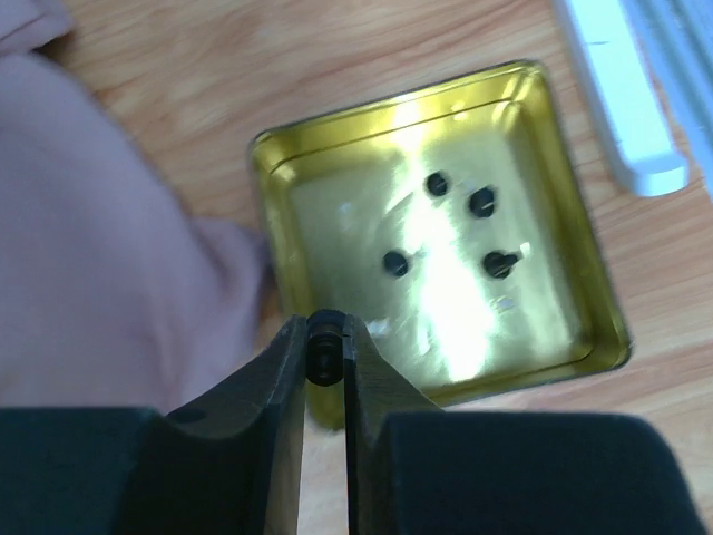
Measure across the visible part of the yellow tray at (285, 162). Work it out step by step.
Physical span ≈ 18.1 cm
Opposite edges: (394, 96), (478, 398)
Apparent span = sqrt((478 - 394)^2 + (398 - 96)^2) = 313 px
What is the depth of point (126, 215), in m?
0.293
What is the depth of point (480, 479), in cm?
3.0
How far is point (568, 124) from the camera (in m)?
0.304
